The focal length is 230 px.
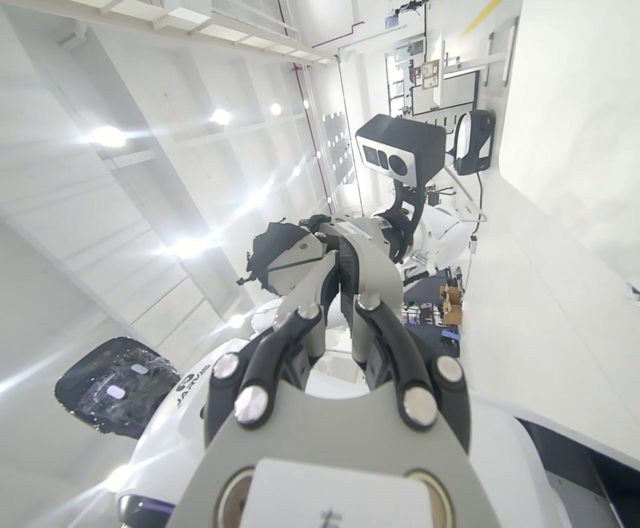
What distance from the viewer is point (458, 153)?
268.4 cm

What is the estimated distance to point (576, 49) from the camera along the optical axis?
0.271 meters

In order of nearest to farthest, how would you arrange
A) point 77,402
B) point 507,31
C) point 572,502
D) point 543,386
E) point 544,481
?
point 544,481 < point 572,502 < point 77,402 < point 543,386 < point 507,31

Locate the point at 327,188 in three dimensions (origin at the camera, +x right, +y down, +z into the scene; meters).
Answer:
(-0.375, -1.821, 6.907)

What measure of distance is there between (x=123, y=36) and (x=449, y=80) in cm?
412.5

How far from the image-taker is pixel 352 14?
16.201 ft

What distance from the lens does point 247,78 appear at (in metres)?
4.263

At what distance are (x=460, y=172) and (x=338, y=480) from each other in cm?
315.8

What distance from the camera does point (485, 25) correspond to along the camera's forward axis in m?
2.510

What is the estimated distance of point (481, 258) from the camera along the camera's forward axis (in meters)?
2.972

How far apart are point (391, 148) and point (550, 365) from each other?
210.0 cm

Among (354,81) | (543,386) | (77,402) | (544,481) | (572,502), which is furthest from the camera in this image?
(354,81)

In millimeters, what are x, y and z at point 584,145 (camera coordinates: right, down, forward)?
(293, -121, 266)

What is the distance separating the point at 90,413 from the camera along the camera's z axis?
1.467 ft

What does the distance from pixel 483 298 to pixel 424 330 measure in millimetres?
1958

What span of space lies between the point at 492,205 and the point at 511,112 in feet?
8.387

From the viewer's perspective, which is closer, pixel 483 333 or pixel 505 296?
pixel 505 296

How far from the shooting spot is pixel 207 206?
3.827m

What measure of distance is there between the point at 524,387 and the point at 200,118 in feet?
17.435

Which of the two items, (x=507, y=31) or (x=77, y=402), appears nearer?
(x=77, y=402)

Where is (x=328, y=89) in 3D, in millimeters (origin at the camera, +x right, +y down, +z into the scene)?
(-294, -4162, 5868)

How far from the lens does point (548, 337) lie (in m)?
1.516

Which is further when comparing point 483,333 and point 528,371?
point 483,333
